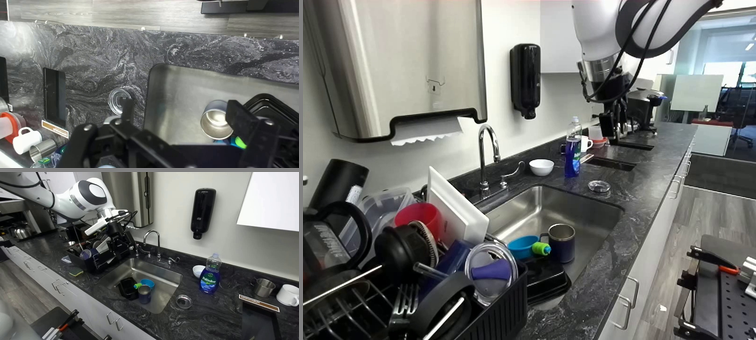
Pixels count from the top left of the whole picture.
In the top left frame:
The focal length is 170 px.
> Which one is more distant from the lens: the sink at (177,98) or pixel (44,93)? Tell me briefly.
Pixel (44,93), I'd say.
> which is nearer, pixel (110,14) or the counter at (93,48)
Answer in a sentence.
The counter at (93,48) is closer.
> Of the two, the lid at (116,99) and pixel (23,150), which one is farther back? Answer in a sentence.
Pixel (23,150) sits farther back.
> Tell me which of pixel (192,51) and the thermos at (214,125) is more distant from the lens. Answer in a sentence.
The thermos at (214,125) is farther.
